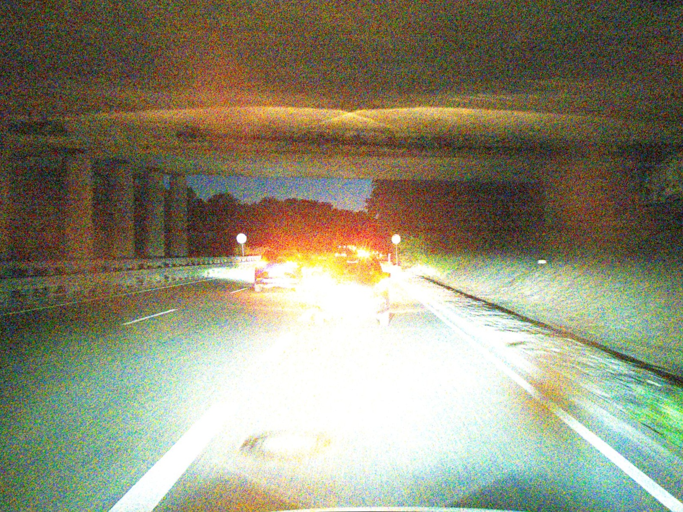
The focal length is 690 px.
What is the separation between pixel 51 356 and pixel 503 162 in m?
24.8

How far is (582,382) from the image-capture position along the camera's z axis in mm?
7956

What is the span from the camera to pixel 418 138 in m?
28.9

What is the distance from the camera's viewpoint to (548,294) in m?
23.1

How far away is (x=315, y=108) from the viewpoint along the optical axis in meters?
20.2

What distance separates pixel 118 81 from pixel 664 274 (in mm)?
14092

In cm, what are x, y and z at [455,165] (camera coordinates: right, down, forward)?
(556, -422, 3351)

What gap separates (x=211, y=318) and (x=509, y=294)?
46.9ft

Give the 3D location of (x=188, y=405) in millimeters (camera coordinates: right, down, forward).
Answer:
(-1552, 1450, 7078)

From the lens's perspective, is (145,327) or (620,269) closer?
(145,327)

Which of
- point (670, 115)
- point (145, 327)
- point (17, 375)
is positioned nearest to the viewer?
point (17, 375)

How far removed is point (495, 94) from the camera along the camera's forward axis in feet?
58.2

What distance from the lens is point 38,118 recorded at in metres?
22.5

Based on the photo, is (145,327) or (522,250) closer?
(145,327)

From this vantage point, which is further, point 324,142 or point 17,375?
point 324,142

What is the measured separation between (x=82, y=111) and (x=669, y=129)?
65.2ft

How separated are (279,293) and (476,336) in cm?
1483

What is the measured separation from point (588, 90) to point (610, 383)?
36.5 ft

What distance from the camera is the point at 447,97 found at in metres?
18.4

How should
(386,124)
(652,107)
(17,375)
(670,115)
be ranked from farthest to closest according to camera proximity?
(386,124) > (670,115) > (652,107) > (17,375)

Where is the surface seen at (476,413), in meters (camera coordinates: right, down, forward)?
(1.34, 1.49, 6.80)

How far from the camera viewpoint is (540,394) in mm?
7658

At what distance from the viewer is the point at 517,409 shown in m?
6.90
